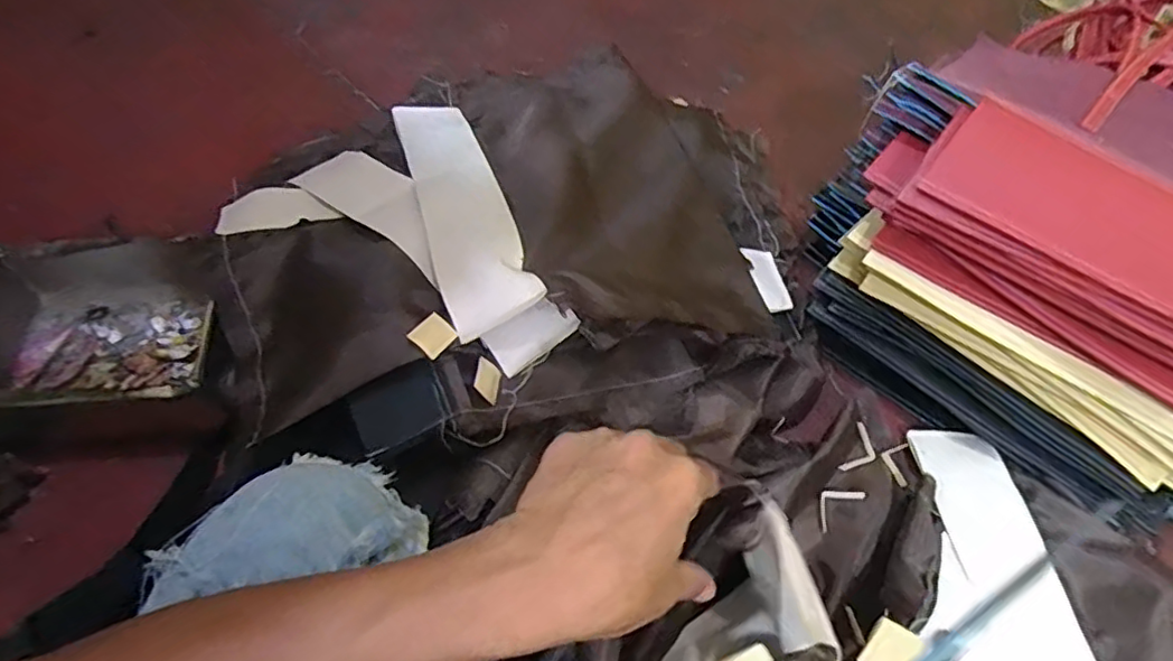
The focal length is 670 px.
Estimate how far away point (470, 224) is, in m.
0.61
